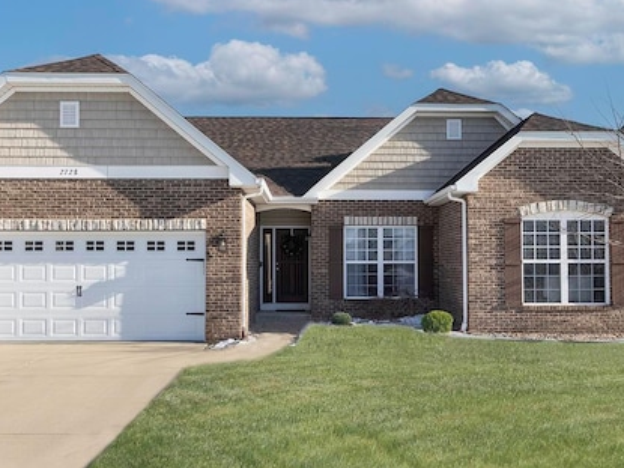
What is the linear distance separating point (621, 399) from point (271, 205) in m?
10.4

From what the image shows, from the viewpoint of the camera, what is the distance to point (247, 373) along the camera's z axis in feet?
34.7

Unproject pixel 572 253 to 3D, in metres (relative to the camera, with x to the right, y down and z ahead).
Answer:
(4.97, 0.37, 15.21)

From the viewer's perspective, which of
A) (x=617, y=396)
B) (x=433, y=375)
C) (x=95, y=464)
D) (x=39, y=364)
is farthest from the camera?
(x=39, y=364)

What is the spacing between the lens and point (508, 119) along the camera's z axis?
1759 cm

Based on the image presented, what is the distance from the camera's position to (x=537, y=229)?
15.3 meters

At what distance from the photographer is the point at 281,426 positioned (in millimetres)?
7476

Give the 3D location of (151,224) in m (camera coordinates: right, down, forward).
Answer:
(-2.92, -0.16, 14.32)

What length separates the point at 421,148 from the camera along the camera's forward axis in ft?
58.0

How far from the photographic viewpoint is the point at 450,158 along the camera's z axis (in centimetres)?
1770

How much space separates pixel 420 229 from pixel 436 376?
7778mm

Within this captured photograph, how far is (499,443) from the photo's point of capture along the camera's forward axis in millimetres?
6708

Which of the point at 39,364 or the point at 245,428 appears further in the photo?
the point at 39,364

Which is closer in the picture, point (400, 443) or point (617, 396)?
point (400, 443)

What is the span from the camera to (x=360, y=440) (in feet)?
22.8

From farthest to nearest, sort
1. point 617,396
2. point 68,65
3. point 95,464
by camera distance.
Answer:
point 68,65 → point 617,396 → point 95,464

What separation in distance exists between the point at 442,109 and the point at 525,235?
12.5 feet

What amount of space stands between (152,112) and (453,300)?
701 centimetres

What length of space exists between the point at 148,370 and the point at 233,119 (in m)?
12.3

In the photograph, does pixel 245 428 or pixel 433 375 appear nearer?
pixel 245 428

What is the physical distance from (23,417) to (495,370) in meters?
5.88

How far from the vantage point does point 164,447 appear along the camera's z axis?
6.91 m

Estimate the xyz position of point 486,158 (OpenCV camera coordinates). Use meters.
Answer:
(3.32, -1.43, 15.09)
